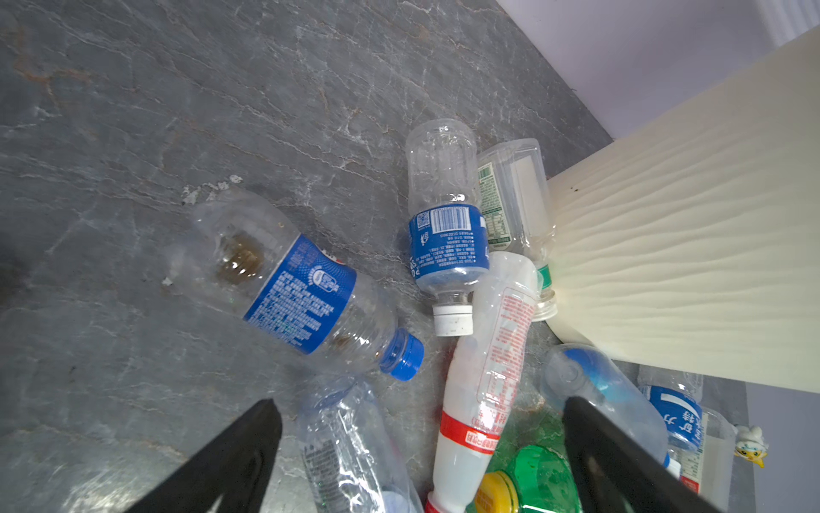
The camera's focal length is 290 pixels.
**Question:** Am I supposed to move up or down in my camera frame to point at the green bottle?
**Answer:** down

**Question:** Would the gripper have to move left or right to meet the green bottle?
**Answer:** right

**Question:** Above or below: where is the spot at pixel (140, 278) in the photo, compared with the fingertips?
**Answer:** above

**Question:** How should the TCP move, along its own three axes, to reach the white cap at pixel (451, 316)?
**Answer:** right: 2.9 cm, then down: 5.0 cm, then forward: 11.3 cm

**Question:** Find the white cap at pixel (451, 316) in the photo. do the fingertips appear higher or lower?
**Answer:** lower

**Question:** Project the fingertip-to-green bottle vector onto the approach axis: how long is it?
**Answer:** 7.2 cm

